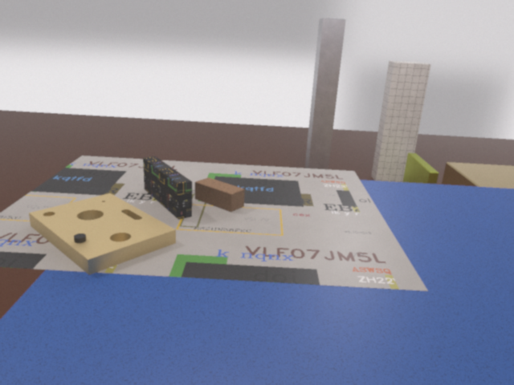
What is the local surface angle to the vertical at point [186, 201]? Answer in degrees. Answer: around 0°
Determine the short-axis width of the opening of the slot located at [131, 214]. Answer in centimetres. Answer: around 1.2 cm
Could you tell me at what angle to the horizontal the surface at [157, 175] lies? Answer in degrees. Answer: around 90°
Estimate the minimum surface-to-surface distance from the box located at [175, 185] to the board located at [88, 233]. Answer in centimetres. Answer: around 4.6 cm
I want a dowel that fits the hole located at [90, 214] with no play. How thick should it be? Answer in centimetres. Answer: around 3.4 cm
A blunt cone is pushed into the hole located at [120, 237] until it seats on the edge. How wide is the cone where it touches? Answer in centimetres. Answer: around 2.5 cm
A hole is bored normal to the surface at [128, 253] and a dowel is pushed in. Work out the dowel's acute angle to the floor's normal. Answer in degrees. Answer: around 90°
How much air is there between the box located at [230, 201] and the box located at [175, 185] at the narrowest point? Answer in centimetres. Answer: around 3.5 cm
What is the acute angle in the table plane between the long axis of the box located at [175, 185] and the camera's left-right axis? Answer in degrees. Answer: around 56°
